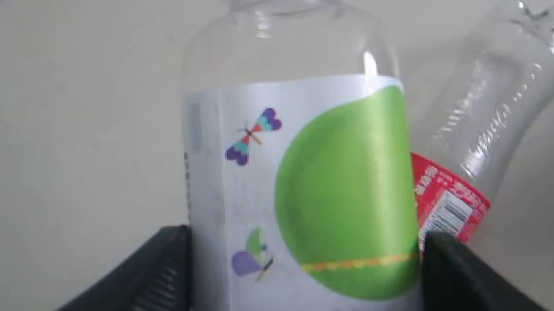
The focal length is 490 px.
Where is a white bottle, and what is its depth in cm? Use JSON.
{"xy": [301, 188], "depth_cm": 10.8}
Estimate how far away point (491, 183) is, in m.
0.28
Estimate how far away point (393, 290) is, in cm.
10.8
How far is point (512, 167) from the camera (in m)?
0.33
